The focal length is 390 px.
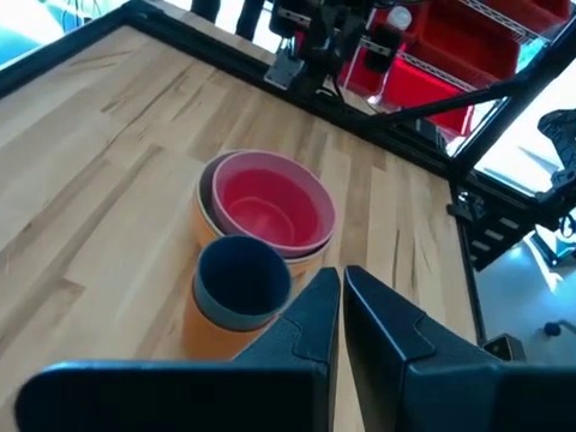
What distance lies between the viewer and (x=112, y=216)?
455mm

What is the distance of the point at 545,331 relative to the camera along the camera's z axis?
2394 mm

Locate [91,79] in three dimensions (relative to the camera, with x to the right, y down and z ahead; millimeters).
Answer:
(-301, -209, 599)

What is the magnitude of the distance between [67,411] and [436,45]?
2.63 m

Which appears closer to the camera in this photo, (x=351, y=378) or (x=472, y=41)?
(x=351, y=378)

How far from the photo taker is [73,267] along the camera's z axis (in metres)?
0.40

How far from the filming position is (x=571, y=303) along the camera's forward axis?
2710 mm

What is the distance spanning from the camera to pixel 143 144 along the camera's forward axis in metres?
0.55

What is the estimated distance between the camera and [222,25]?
994 mm

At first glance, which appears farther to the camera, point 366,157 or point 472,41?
point 472,41

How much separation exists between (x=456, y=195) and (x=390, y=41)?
1.330 feet

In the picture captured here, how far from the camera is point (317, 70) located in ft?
2.48

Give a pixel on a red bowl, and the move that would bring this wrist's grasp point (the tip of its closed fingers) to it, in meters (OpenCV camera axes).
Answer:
(271, 205), offset (-0.033, -0.034, 0.412)

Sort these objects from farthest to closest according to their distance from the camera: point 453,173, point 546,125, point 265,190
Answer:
point 546,125 > point 453,173 > point 265,190

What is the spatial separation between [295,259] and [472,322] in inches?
13.47

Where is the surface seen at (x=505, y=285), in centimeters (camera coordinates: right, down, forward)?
(146.9, 46.5, 257.0)

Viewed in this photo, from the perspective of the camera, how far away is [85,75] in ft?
1.97

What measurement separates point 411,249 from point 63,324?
501 mm
